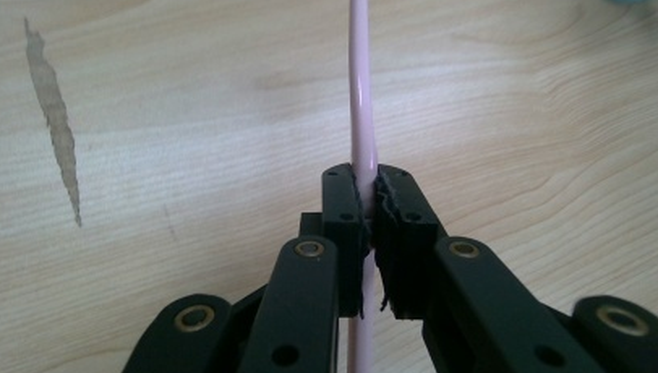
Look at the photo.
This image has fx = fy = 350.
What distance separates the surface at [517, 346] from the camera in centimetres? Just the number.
5.0
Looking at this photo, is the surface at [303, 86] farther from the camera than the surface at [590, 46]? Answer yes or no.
No
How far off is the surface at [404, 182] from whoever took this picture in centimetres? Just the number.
9.4
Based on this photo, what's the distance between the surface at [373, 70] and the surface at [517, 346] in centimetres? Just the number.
16.1
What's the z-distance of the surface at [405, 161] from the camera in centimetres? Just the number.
18.5
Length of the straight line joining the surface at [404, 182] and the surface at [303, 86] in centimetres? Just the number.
10.2
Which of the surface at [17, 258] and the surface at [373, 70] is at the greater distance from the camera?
surface at [373, 70]
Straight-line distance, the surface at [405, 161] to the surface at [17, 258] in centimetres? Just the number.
17.8
